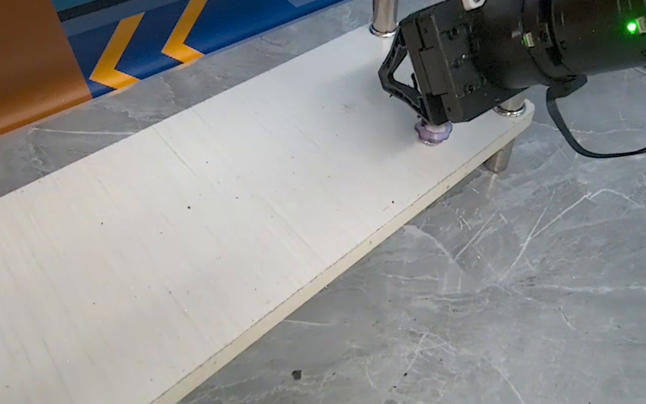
Input: Would pixel (x=363, y=312) be more than 20 cm from the camera in this shot? Write 1 for yes and 0 for no.
Output: 1
Input: what is distance of pixel (x=370, y=60) to the camera
Output: Approx. 47.5 cm.
Input: Camera-to-pixel (x=506, y=296) range?
Output: Approx. 38.2 cm.
Input: Depth estimate for pixel (x=422, y=399), please.
Output: Approx. 33.7 cm.
Input: Please give distance of pixel (x=506, y=296) from pixel (x=163, y=342).
Output: Approx. 24.8 cm.
